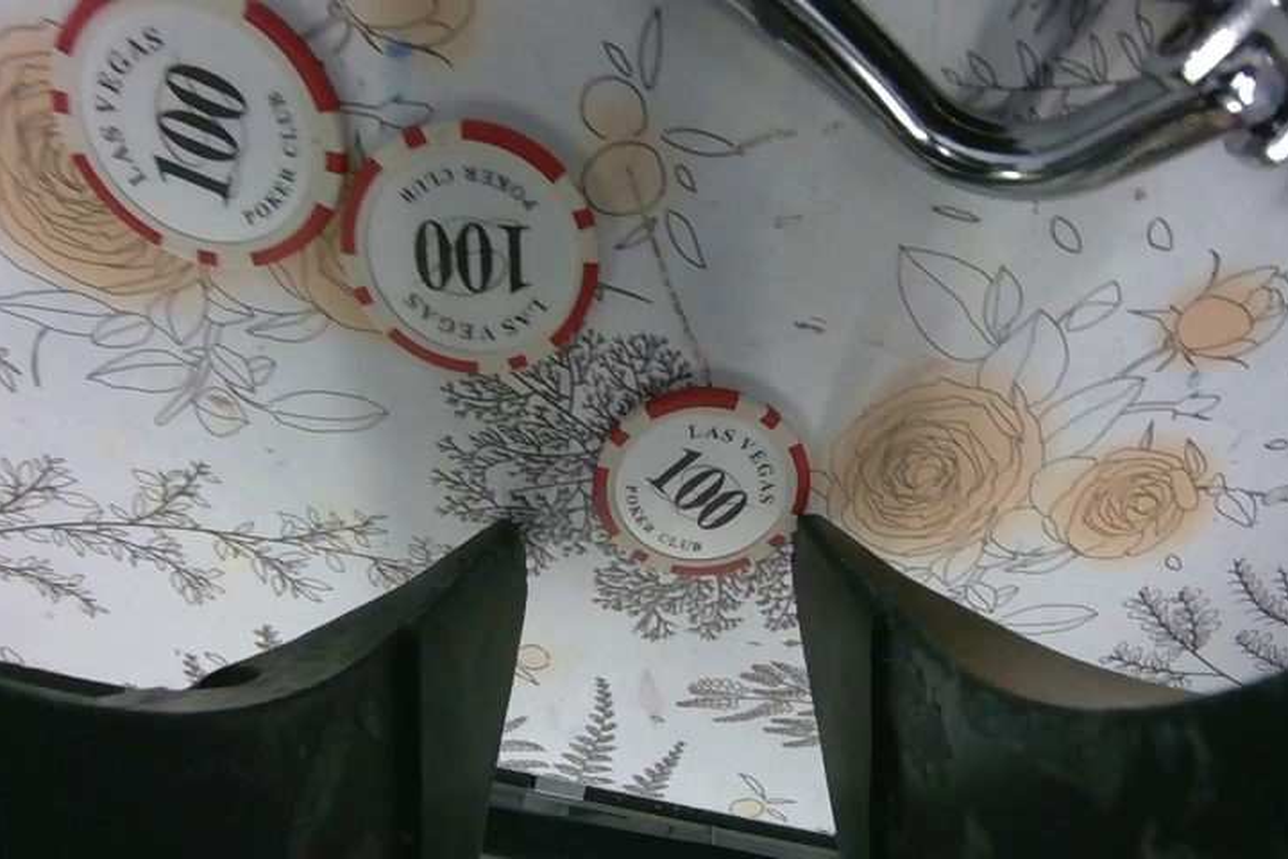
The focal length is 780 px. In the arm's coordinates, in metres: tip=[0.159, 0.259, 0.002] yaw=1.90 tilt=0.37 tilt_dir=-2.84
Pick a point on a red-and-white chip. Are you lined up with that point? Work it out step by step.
Red-and-white chip: at (199, 117)
Spot straight below the gripper: (657, 528)
Gap right in the picture ≈ -0.066 m
Gap up in the picture ≈ 0.076 m
Picture right, in the arm's axes = (cos(yaw), sin(yaw)) = (cos(1.90), sin(1.90)) = (-0.323, 0.946)
Picture up, in the arm's axes = (-sin(yaw), cos(yaw)) = (-0.946, -0.323)
Move = gap right × picture right + gap up × picture up = -0.066 × (-0.323, 0.946) + 0.076 × (-0.946, -0.323) = (-0.051, -0.087) m
Target = tip + move = (0.159, 0.259) + (-0.051, -0.087) = (0.108, 0.172) m
Distance to move = √((-0.051)² + (-0.087)²) = 0.101 m
Lined up (within 0.02 m)? 0.101 ≥ 0.02, so no
